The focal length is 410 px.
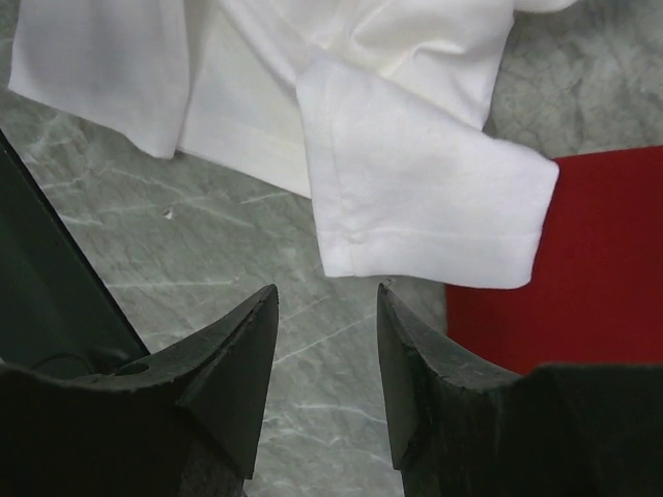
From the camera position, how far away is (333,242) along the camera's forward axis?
7.64 inches

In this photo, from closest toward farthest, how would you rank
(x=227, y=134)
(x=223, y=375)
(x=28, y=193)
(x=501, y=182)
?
(x=223, y=375)
(x=501, y=182)
(x=227, y=134)
(x=28, y=193)

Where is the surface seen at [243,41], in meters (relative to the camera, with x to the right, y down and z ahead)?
(-0.049, -0.106, 0.209)

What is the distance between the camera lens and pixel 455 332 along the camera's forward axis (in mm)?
212

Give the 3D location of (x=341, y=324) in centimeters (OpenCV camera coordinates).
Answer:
(0.1, 4.7, 24.6)

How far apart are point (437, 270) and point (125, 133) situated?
0.19m

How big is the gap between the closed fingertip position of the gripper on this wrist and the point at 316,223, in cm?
5.1

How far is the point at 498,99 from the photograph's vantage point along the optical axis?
19.4cm

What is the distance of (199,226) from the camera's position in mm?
245

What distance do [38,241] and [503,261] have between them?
288 millimetres

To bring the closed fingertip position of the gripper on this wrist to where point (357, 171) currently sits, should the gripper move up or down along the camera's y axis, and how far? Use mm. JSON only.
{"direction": "up", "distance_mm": 50}

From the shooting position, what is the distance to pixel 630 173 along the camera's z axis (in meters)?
0.17

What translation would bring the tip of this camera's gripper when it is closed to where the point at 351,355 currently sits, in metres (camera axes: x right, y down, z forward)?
(0.013, 0.049, 0.102)

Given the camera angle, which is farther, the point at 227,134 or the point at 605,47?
the point at 227,134

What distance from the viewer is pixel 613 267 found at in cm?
18.7

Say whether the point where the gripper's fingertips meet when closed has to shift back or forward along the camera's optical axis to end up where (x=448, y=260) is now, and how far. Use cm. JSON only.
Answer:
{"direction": "forward", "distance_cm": 3.0}

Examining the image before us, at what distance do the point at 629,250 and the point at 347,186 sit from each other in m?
0.13

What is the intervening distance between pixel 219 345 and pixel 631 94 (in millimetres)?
205

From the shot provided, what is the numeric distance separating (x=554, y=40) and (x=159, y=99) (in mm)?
202

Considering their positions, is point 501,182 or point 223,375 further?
point 501,182

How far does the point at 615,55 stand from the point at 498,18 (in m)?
0.07

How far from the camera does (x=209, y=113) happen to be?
0.22 meters

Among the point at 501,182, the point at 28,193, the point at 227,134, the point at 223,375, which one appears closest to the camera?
the point at 223,375

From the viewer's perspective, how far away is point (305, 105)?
0.539ft

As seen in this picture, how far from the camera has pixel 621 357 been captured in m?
0.19

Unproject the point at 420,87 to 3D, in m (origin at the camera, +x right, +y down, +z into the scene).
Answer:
(0.036, -0.070, 0.179)

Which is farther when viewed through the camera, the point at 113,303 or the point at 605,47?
the point at 113,303
